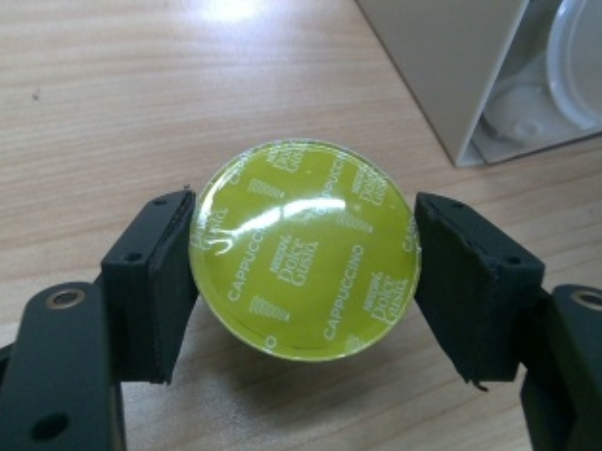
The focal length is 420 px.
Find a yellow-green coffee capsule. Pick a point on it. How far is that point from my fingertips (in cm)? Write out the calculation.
Where the fingertips would meet: pixel (296, 212), depth ~ 10.8 cm
Yellow-green coffee capsule: pixel (303, 240), depth ~ 8.7 cm
Forward = object depth - fingertip depth = 8.7 - 10.8 = -2.1 cm
Right of the fingertips ~ 0.1 cm
Down from the fingertips ~ 0.7 cm
Straight-line distance = sqrt(forward**2 + right**2 + down**2) = sqrt((-2.1)**2 + 0.1**2 + 0.7**2) = 2.2 cm
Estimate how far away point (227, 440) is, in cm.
10.9
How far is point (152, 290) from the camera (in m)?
0.073
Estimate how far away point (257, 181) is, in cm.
9.0
